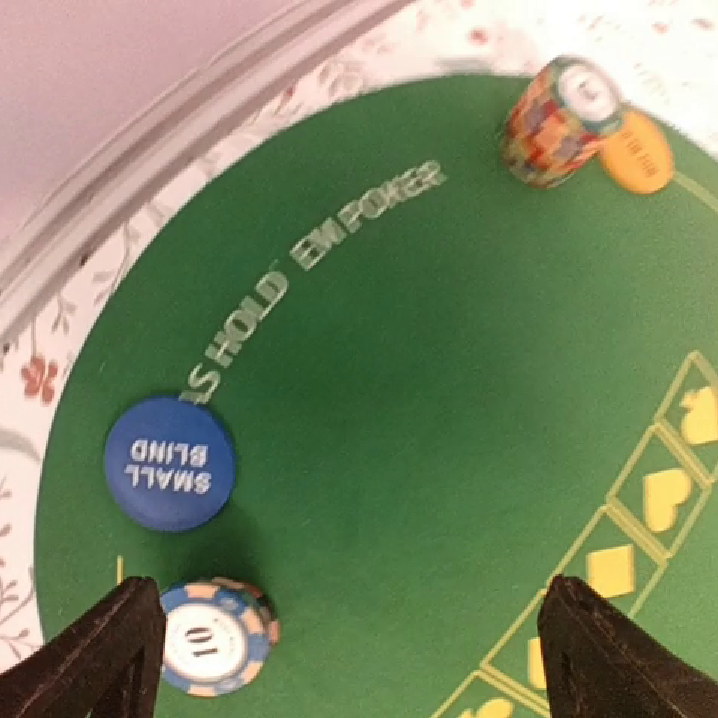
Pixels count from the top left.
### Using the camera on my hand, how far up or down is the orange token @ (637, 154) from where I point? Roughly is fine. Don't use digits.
Up: eight centimetres.

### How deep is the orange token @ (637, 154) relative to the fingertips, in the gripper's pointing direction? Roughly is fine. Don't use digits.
Eighteen centimetres.

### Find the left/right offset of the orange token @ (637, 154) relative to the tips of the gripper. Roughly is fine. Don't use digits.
Right: fifteen centimetres.

